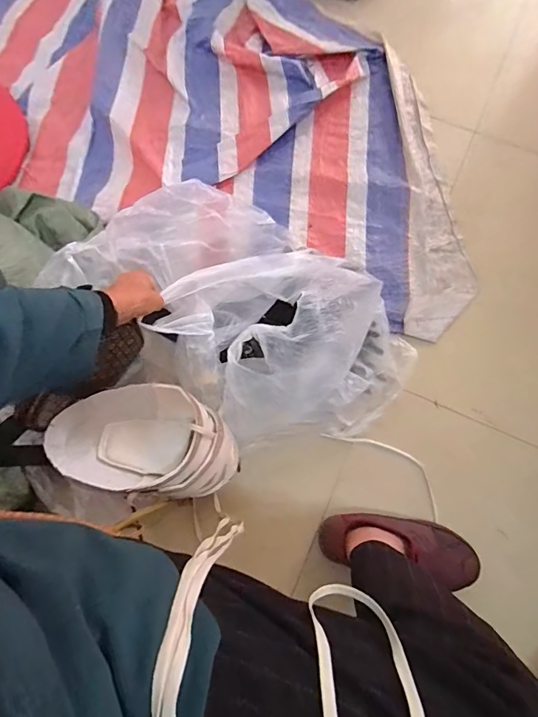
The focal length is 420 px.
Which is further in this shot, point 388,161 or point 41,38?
point 41,38

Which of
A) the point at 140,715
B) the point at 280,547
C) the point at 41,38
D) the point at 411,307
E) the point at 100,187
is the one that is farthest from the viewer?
the point at 41,38

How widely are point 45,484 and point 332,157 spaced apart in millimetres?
822

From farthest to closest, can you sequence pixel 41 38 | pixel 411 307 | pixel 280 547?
1. pixel 41 38
2. pixel 411 307
3. pixel 280 547

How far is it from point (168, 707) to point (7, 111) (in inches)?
44.86

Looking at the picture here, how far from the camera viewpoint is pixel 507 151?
0.904 metres

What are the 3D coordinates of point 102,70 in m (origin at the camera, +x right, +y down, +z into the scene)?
(-0.371, -0.641, 0.933)

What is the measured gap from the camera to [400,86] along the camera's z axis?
3.010 ft

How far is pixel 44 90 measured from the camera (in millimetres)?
941

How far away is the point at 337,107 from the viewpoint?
92.5 centimetres

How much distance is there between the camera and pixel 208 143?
88.1 cm

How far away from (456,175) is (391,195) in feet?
0.521

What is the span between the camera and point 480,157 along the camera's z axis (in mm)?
896

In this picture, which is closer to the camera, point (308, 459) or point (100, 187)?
point (308, 459)

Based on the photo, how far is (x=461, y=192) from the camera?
0.881 meters

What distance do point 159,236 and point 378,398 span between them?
46.4cm

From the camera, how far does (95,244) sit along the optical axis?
0.680 m

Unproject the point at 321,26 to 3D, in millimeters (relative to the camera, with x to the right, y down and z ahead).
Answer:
(120, -764, 963)

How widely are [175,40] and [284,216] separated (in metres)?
0.501

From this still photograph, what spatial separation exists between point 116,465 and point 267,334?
1.004ft

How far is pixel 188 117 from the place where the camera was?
905 millimetres

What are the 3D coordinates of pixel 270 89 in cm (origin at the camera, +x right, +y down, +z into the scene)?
(0.2, -59.0, 91.9)

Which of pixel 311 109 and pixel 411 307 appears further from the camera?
pixel 311 109
